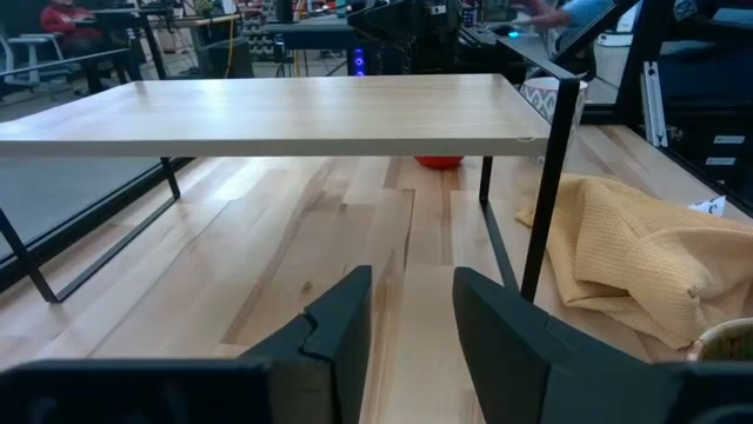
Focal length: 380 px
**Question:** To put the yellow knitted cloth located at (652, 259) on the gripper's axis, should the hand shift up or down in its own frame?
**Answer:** Shift down.

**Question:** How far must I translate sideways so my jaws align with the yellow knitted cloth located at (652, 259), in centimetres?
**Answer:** It comes to 19.6 cm right.

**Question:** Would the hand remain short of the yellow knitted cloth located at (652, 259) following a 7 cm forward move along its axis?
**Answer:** yes

